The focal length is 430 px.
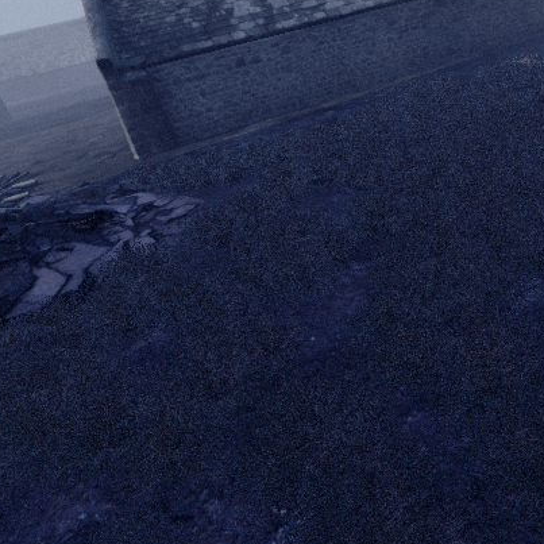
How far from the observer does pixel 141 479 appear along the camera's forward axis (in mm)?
4098

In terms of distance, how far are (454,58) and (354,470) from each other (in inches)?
714

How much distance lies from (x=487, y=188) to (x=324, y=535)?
197 inches

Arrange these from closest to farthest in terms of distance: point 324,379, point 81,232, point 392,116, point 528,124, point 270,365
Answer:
1. point 324,379
2. point 270,365
3. point 528,124
4. point 81,232
5. point 392,116

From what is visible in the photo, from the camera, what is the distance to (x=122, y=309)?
20.3 ft

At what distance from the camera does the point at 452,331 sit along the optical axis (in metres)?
4.09

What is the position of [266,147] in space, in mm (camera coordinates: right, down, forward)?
(-99, -3393, 11482)

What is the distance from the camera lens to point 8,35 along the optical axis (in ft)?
224

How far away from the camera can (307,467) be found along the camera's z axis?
3.36 metres

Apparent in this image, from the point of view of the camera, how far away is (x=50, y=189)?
14.6m

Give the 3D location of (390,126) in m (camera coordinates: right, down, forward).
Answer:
(2.99, -3.66, 10.15)

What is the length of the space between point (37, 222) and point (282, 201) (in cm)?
538

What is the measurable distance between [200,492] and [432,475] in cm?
199

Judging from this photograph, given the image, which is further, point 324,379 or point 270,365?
point 270,365

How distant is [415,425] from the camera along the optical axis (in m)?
3.82

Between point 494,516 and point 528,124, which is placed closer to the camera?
point 494,516

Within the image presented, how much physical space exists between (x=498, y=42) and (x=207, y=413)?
1963 cm

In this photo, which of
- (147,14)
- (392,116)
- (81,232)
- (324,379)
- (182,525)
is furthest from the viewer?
(147,14)

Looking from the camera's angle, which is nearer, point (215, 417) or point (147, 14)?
point (215, 417)

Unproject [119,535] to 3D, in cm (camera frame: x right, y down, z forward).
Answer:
(-110, 194, 373)

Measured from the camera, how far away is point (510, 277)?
185 inches

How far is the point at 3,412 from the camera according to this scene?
5.16 m

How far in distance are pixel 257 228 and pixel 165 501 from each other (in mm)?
4400
